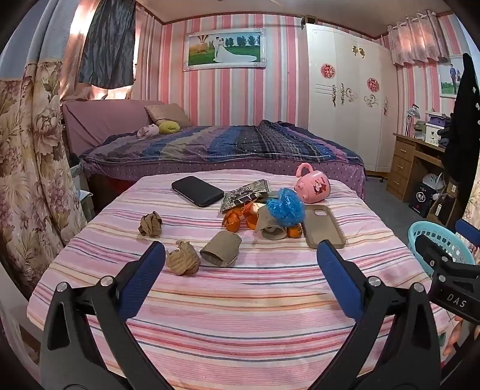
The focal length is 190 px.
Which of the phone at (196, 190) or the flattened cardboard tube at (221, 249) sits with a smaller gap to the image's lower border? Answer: the flattened cardboard tube
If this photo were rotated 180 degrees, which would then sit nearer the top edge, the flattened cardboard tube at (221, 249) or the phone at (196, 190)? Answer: the flattened cardboard tube
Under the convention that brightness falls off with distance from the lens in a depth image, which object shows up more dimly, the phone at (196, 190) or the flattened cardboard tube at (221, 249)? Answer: the phone
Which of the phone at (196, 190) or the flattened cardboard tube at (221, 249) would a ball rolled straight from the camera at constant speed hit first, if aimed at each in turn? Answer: the flattened cardboard tube
